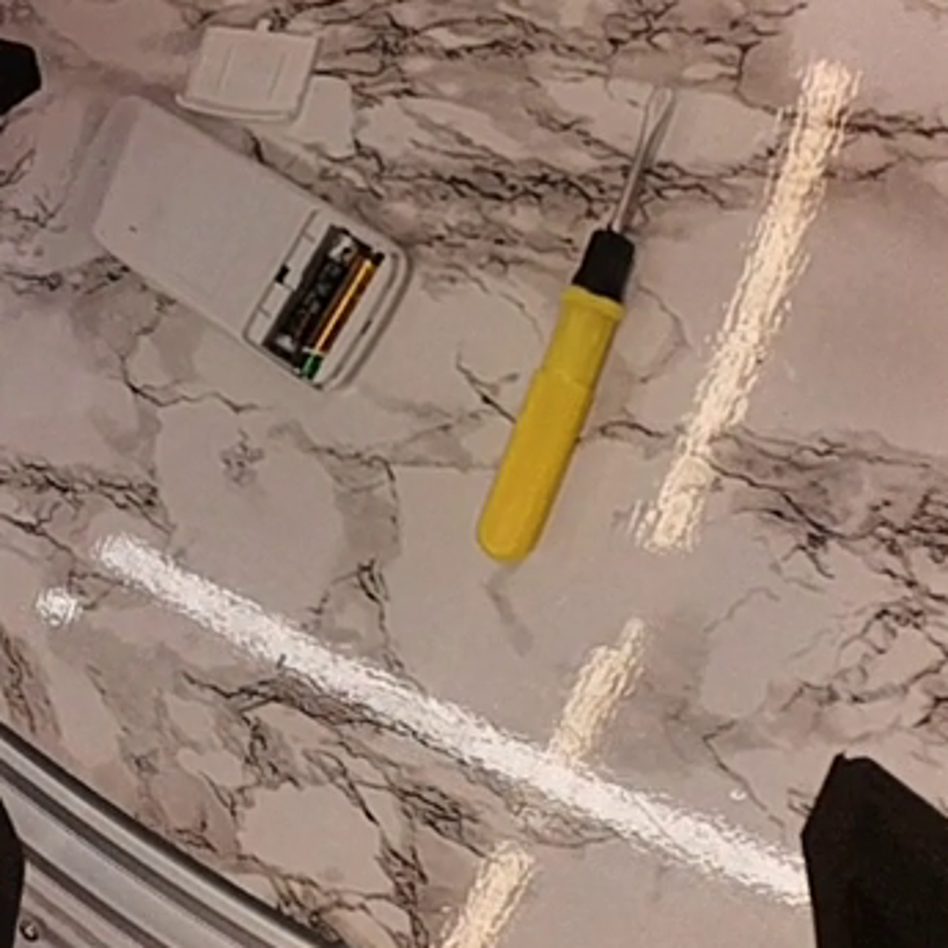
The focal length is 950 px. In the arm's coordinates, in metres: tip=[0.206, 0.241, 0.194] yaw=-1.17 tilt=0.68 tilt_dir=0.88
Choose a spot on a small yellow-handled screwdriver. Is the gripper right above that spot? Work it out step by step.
Small yellow-handled screwdriver: pixel (561, 394)
Where the gripper would land: (624, 611)
Gap right in the picture ≈ -0.014 m
Gap up in the picture ≈ 0.064 m
Picture right, in the arm's axes = (cos(yaw), sin(yaw)) = (cos(-1.17), sin(-1.17)) = (0.390, -0.921)
Picture up, in the arm's axes = (-sin(yaw), cos(yaw)) = (0.921, 0.390)
Move = gap right × picture right + gap up × picture up = -0.014 × (0.390, -0.921) + 0.064 × (0.921, 0.390) = (0.053, 0.038) m
Target = tip + move = (0.206, 0.241) + (0.053, 0.038) = (0.259, 0.279) m
Distance to move = √(0.053² + 0.038²) = 0.065 m
Lined up (within 0.02 m)? 0.065 ≥ 0.02, so no
